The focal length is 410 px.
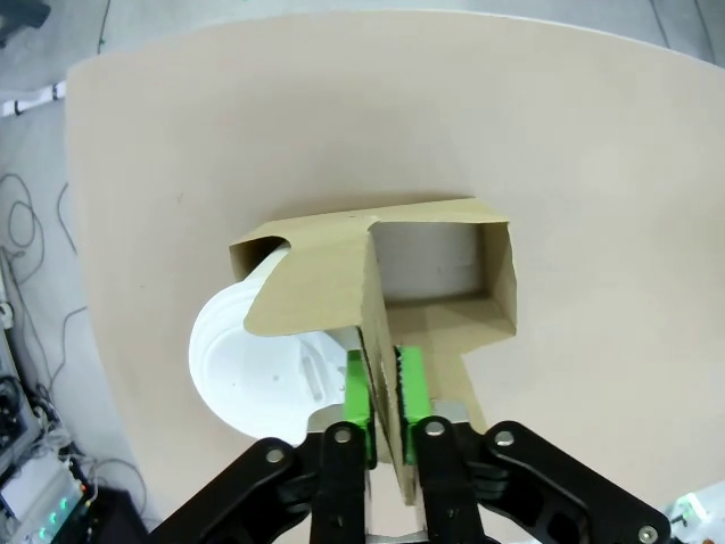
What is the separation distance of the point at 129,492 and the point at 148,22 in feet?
6.56

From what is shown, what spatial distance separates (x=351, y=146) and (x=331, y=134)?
18 mm

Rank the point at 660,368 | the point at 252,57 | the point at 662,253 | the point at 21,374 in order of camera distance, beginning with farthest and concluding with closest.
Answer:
the point at 21,374 → the point at 660,368 → the point at 662,253 → the point at 252,57

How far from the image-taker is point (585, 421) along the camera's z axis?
388mm

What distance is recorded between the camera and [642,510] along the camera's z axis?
0.212ft

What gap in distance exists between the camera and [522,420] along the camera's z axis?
0.39 meters

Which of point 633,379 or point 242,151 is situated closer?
point 242,151

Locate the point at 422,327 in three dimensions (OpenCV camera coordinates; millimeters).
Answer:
(48, 44, 324)

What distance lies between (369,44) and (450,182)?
0.13 meters

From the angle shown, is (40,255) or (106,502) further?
(106,502)

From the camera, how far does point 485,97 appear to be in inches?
12.13

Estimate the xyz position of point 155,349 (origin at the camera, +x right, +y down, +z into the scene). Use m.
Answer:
(-0.208, 0.078, 0.374)

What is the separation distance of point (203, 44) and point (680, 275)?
511 millimetres

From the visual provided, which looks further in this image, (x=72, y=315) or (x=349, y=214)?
(x=72, y=315)

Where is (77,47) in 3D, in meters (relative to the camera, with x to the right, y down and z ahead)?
(-1.035, -0.824, 1.085)

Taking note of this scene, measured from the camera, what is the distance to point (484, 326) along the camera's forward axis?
12.11 inches

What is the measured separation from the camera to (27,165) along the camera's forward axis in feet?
3.89

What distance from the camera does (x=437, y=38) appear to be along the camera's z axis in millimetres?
296

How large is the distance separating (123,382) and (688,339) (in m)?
0.63

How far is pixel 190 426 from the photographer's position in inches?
15.63

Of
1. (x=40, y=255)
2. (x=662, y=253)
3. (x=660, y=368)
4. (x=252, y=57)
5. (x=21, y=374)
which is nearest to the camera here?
(x=252, y=57)

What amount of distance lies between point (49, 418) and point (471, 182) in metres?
2.08

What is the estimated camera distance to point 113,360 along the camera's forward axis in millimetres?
379
